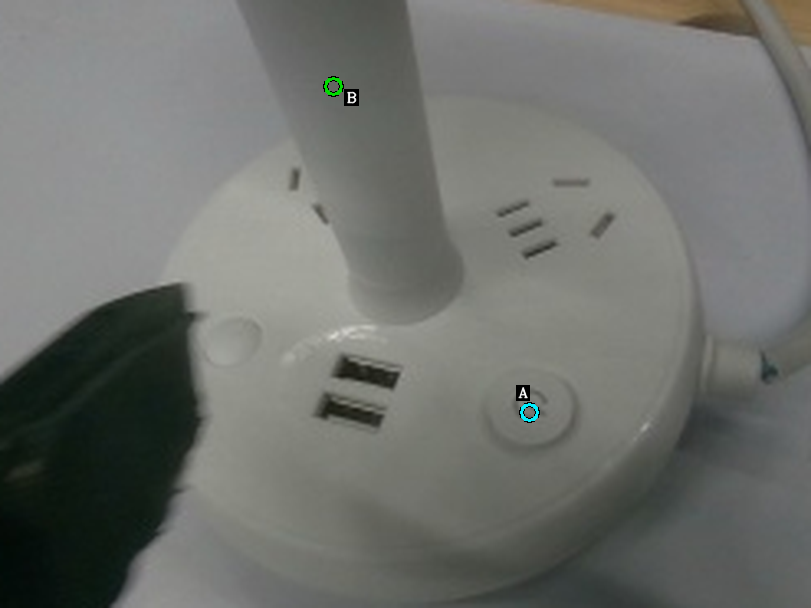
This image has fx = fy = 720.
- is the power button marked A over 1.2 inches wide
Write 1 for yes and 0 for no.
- 0
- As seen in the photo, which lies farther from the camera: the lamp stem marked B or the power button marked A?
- The power button.
